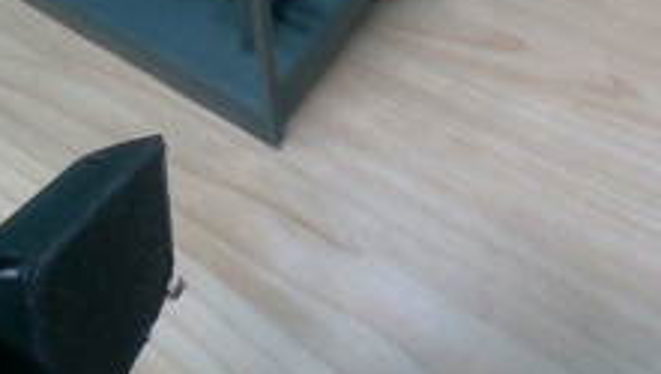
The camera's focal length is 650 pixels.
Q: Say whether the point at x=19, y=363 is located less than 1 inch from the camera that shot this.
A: No.
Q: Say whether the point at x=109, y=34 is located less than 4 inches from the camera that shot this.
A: No.
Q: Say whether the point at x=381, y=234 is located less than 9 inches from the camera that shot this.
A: Yes.
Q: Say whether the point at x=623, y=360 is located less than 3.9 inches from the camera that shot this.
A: No.
